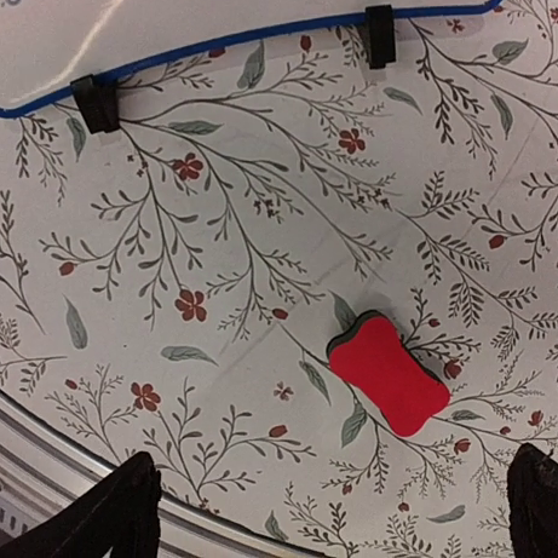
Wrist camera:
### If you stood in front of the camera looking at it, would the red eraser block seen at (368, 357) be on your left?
yes

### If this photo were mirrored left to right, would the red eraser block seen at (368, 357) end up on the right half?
no

